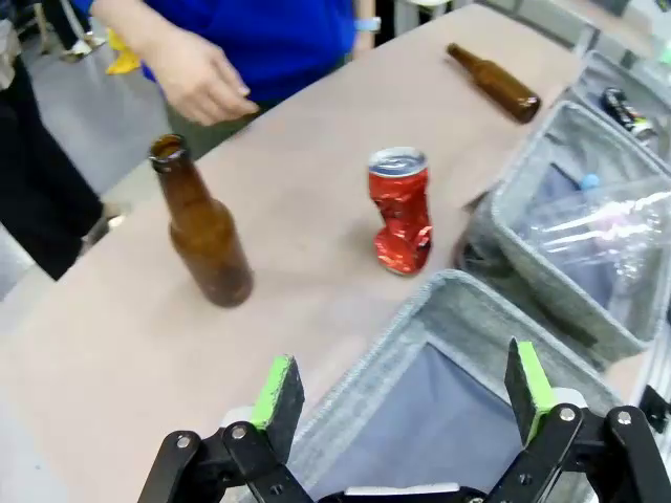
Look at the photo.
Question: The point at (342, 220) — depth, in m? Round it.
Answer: The depth is 0.42 m.

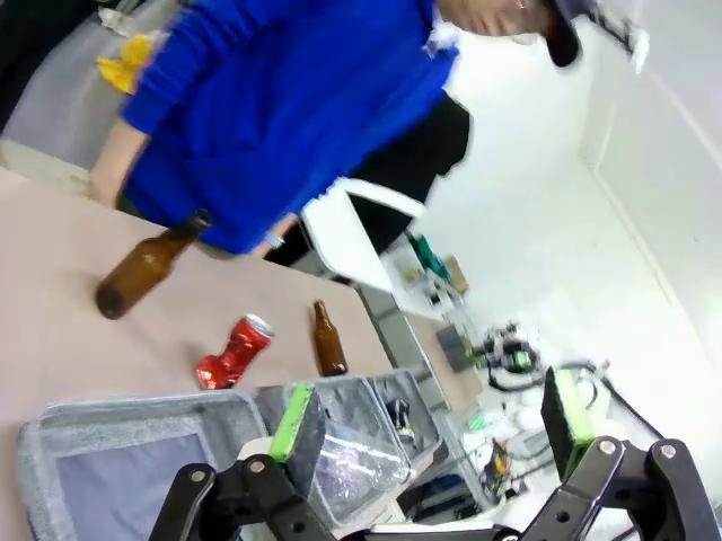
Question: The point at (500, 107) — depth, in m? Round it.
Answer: The depth is 2.71 m.

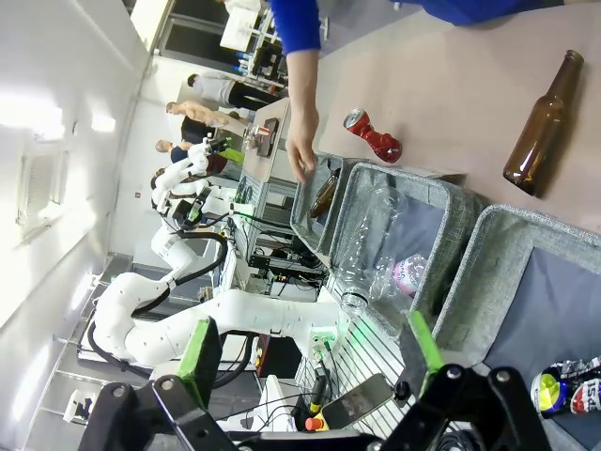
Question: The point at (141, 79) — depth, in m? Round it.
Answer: The depth is 4.70 m.

